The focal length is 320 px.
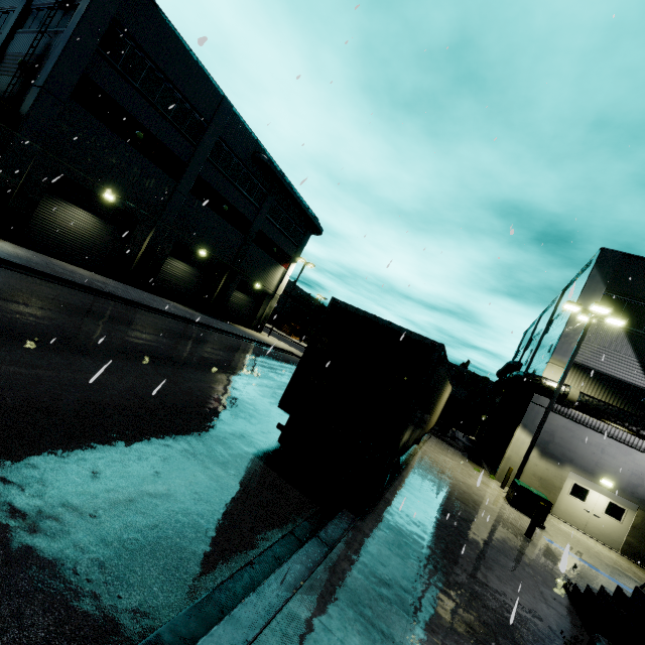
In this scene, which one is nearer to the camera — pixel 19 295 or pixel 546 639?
pixel 546 639

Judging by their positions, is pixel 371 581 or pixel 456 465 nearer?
pixel 371 581

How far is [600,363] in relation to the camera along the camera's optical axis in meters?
17.9

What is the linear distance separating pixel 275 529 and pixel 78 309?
11.1 meters

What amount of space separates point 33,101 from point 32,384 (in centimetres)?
1706

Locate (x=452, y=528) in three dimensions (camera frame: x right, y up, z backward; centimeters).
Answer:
(326, -518, -811)

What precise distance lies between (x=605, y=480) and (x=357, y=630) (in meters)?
19.7

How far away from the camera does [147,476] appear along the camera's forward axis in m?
4.94

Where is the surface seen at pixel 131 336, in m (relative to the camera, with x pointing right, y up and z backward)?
(-6.99, -0.50, -11.80)

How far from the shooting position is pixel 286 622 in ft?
11.1

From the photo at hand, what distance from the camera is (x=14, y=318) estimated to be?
820 centimetres

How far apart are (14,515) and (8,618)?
3.74 feet

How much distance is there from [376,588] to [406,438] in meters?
3.67

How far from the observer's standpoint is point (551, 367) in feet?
60.9

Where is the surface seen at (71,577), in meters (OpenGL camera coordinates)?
(-2.38, -2.42, -3.05)

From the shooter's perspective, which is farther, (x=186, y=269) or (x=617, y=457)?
(x=186, y=269)

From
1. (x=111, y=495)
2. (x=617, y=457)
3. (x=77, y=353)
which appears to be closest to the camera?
(x=111, y=495)

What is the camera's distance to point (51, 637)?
8.42 ft

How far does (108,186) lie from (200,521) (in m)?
21.3

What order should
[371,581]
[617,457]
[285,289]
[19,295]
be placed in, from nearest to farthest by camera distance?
[371,581], [19,295], [617,457], [285,289]

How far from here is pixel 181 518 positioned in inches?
175

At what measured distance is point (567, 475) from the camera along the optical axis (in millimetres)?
17359

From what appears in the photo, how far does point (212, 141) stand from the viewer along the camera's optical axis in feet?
76.1
